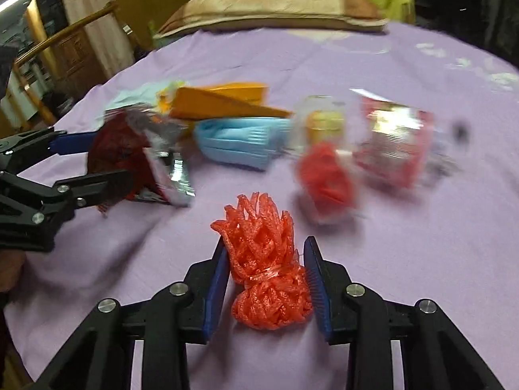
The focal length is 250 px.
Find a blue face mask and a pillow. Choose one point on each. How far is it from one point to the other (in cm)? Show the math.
Blue face mask: pixel (250, 142), depth ≈ 18.1 cm
Pillow: pixel (317, 5), depth ≈ 46.3 cm
Offset across the image ≈ 40.5 cm
Depth offset = 46.3 - 18.1 = 28.2 cm
Straight-line distance = √(offset across the image² + depth offset²) = √(40.5² + 28.2²) = 49.4 cm
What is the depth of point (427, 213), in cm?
15.7
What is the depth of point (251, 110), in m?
0.19
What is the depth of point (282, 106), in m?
0.26
